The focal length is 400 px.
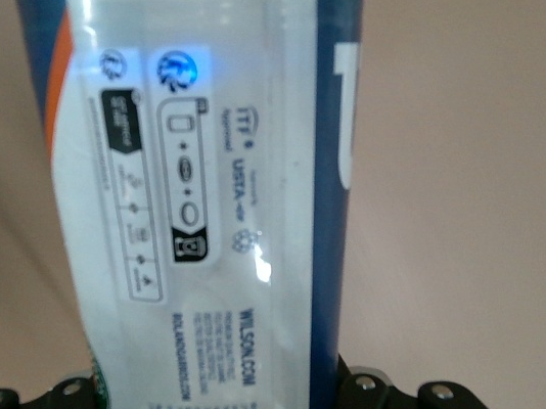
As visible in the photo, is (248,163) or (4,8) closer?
(248,163)

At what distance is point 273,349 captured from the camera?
9.0 centimetres

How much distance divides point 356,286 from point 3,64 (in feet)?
0.941

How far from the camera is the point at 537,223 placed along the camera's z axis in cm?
28.4

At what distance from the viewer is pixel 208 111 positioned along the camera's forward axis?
72 millimetres

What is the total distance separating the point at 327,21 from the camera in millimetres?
72

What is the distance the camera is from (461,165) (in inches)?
10.87

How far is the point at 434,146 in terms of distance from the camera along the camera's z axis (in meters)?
0.274

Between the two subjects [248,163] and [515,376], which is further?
[515,376]

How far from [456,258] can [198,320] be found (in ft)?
0.813

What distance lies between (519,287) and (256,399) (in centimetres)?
26.7

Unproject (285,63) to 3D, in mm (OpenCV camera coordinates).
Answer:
(2, -26, 72)

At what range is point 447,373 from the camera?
0.297m

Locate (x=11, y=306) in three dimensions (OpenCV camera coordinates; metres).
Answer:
(-0.190, 0.074, 0.278)

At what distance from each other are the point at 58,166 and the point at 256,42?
0.147ft

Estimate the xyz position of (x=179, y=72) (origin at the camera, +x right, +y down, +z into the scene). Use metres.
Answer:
(-0.017, -0.024, 0.069)

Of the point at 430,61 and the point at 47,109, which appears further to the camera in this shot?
the point at 430,61

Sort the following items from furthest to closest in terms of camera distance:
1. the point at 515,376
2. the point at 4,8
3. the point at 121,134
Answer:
the point at 515,376 → the point at 4,8 → the point at 121,134

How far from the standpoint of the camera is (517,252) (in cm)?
28.6

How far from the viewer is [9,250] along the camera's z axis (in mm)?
272

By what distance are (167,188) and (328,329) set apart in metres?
0.052

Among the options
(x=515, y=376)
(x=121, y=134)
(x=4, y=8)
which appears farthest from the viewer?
(x=515, y=376)
